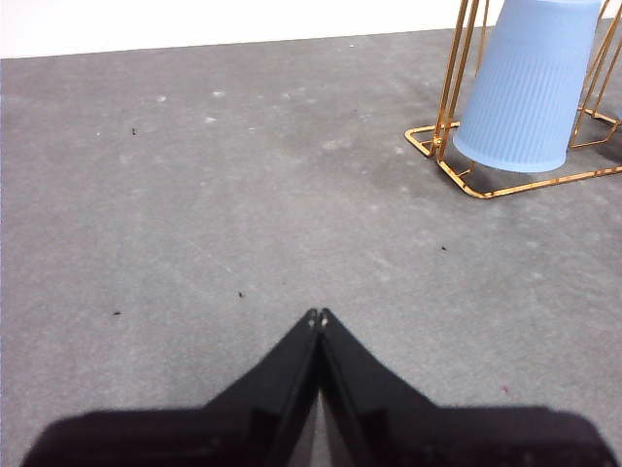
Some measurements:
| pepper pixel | No pepper in view |
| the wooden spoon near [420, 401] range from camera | Not in frame |
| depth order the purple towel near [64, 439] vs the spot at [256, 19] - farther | Not in frame |
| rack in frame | Yes |
